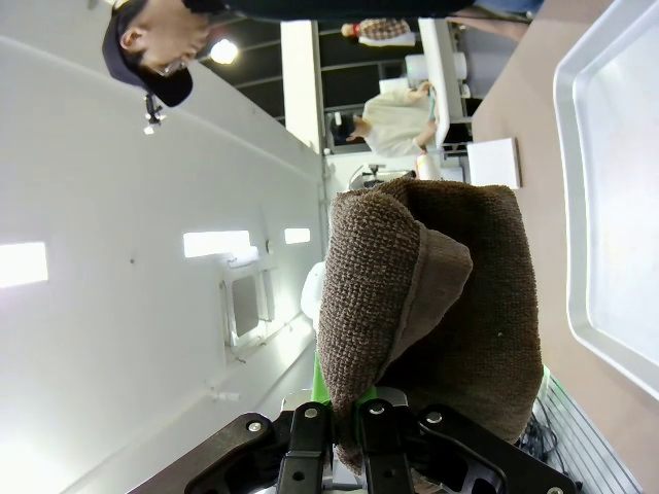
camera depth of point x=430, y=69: 2.0 m.
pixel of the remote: No remote visible.
